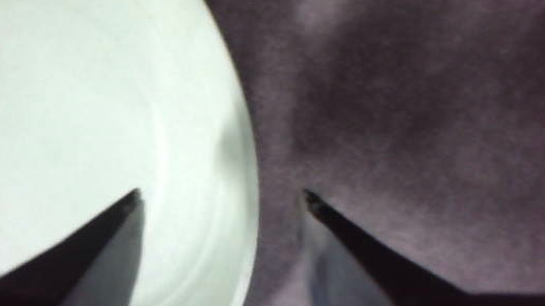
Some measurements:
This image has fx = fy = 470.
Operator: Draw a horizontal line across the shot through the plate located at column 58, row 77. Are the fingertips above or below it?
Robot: below
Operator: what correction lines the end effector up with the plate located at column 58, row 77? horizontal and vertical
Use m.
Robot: 0.061 meters to the left, then 0.020 meters up
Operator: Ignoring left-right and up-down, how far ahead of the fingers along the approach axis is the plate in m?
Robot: around 0.056 meters
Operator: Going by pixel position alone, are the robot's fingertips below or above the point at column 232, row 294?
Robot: above
